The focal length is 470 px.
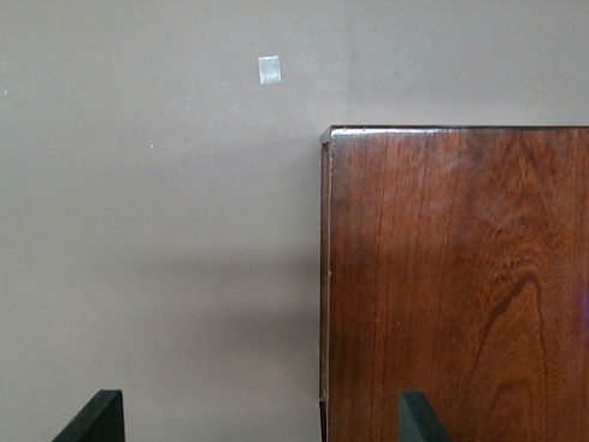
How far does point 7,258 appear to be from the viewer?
57.8 cm

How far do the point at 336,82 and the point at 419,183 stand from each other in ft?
0.784

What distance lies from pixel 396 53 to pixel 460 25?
78mm

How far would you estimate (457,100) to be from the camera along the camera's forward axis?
0.548m

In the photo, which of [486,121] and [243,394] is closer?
[486,121]

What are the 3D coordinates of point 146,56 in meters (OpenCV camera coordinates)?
(-0.172, -0.191, 0.542)

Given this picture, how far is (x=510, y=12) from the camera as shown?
1.751 ft

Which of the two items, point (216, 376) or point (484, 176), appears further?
point (216, 376)

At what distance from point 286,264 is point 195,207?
130 millimetres

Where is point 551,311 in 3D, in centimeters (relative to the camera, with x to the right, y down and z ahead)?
(20.2, 7.1, 36.5)

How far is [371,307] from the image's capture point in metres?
0.366

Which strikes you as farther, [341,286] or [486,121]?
[486,121]

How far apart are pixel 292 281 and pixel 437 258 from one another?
9.86 inches

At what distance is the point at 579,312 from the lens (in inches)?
14.39

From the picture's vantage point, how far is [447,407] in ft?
1.238

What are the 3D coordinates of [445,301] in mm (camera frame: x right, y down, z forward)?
(118, 63, 365)

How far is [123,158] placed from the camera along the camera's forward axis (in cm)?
55.9

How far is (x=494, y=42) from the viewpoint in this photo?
0.539 metres

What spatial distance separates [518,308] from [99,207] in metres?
0.469

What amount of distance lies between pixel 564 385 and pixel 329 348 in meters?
0.194

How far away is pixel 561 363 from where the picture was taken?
37.1 centimetres
